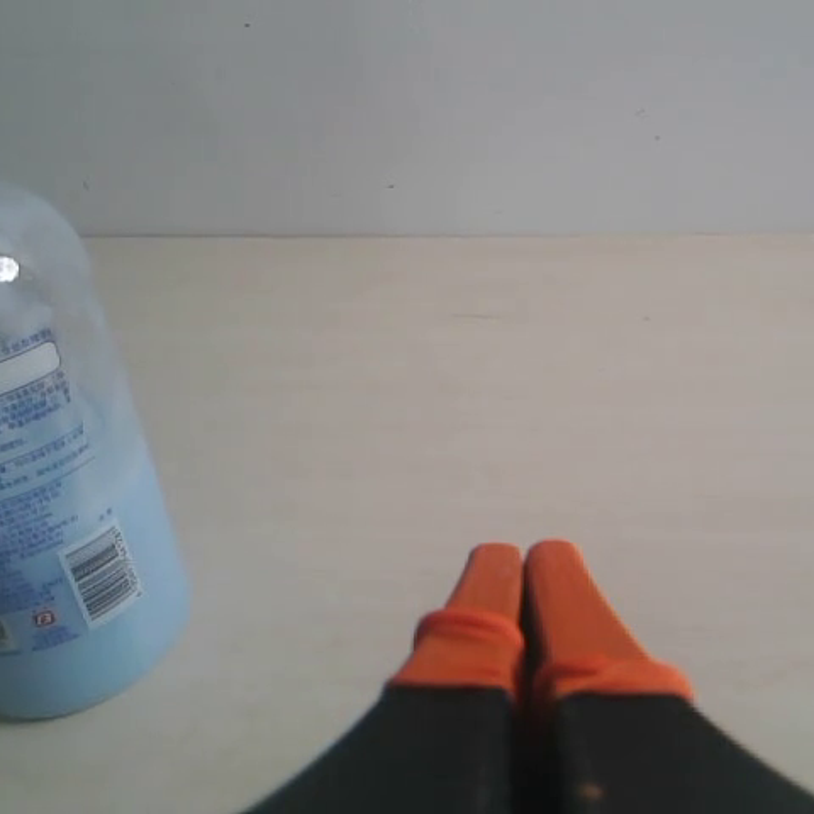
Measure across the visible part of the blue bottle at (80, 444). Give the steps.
Real size ≈ 17.0 cm
Edge pixels: (80, 241), (80, 709)
Size in the image = 709 - 241 = 468 px
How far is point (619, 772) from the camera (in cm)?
6.6
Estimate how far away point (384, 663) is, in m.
0.330
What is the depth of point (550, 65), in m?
0.620
